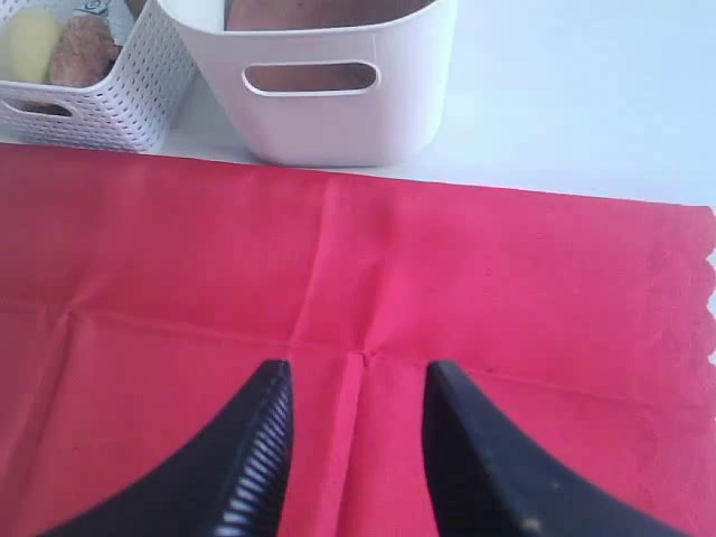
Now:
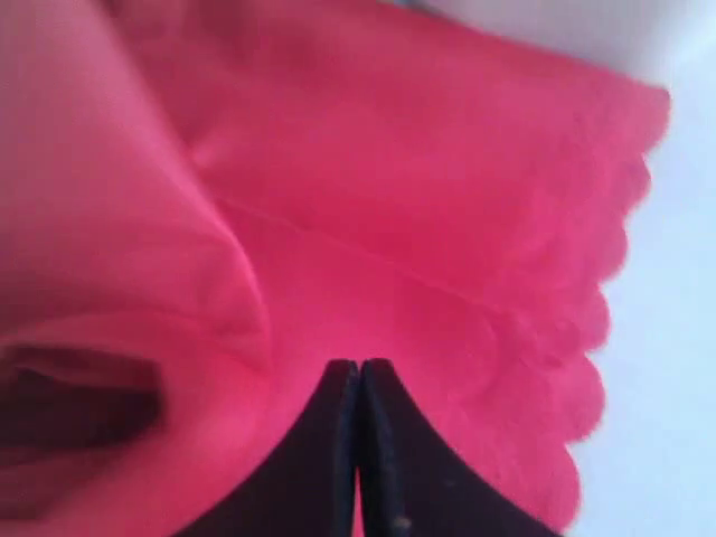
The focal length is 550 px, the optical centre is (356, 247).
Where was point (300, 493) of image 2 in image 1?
on the gripper
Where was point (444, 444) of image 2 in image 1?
on the gripper
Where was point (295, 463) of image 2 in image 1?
on the gripper
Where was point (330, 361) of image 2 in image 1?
on the gripper
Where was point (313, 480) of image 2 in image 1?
on the gripper
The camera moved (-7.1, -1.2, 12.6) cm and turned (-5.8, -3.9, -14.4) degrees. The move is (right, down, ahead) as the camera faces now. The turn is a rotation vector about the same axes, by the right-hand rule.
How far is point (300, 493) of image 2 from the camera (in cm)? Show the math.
In image 1: it moves with the camera, so can't triangulate
Depth ≈ 6.9 cm
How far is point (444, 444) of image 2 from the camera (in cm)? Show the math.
In image 1: it moves with the camera, so can't triangulate
Depth ≈ 8.4 cm
